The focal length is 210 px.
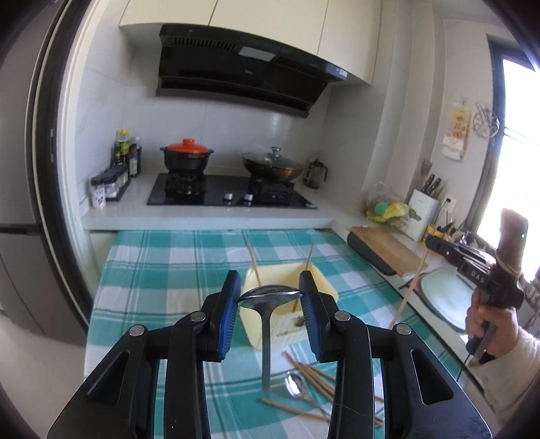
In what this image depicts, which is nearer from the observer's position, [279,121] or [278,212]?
[278,212]

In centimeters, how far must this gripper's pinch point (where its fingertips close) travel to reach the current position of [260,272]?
28.8

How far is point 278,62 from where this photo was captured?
78.8 cm

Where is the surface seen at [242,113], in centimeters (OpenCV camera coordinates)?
(-14.9, -63.9, 109.3)

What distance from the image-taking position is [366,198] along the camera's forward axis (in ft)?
3.48

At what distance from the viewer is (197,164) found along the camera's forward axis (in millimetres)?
842

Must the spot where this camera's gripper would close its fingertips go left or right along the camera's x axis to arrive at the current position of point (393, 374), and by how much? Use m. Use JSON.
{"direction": "right", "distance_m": 0.045}

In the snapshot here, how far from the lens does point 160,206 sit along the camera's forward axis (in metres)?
0.69

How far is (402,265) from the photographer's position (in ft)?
2.02

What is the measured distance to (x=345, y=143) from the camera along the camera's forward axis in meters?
1.12

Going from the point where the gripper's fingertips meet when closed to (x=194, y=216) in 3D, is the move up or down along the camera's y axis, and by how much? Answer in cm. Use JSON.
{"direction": "up", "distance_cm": 5.8}

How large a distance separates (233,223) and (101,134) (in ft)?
2.27

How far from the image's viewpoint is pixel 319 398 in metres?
0.28

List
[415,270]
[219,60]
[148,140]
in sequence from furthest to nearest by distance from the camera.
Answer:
[148,140] → [219,60] → [415,270]

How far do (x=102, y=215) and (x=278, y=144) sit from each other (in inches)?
42.14

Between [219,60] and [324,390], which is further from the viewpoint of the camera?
[219,60]

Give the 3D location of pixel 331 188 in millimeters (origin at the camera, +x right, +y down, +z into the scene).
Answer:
(393, -220, 1245)

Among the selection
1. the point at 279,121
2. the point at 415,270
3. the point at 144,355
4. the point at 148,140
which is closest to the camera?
the point at 144,355

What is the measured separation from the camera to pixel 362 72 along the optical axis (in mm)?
812

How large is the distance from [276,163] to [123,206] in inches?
26.65

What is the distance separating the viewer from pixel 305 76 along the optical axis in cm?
90.1

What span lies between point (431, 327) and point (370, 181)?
79.9 centimetres

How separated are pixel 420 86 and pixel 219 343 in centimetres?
134.7

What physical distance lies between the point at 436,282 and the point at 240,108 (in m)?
1.28

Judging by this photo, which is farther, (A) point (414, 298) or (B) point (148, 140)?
(B) point (148, 140)

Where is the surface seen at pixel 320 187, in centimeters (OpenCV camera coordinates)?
(34.7, -24.2, 134.6)

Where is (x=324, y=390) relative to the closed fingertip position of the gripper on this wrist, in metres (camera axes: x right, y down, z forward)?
(0.107, 0.283, 0.163)
